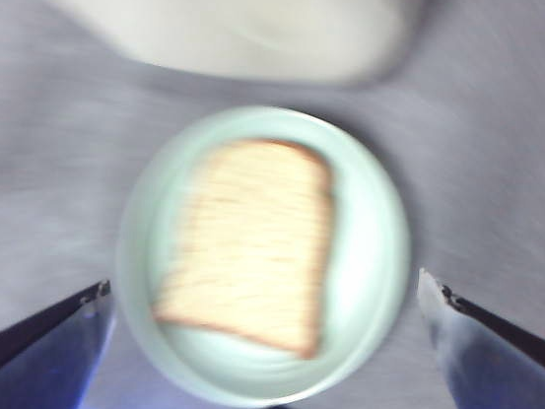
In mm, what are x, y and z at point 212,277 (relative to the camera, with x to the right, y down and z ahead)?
(-41, 50, 304)

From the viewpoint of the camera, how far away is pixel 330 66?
291 mm

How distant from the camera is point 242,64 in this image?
0.314m

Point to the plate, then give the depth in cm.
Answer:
(381, 228), 27.6 cm

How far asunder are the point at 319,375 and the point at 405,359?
0.204 meters

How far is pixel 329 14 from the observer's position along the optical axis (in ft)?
0.784

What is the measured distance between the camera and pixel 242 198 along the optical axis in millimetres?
309

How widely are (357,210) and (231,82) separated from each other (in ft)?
0.498

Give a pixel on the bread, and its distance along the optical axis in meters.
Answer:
[253, 243], 0.299 meters

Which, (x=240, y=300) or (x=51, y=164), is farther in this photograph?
(x=51, y=164)

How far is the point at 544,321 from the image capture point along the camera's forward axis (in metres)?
0.248

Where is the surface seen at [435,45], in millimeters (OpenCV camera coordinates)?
(111, -108, 306)

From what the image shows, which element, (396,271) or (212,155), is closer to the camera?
(396,271)

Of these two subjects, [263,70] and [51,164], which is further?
[51,164]

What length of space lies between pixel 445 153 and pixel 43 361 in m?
0.268

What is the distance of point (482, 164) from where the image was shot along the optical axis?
279 mm

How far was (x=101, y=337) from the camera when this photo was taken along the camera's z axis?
0.311ft

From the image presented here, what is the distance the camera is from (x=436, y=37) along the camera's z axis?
1.006ft

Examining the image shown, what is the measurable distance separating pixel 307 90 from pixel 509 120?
0.445 feet
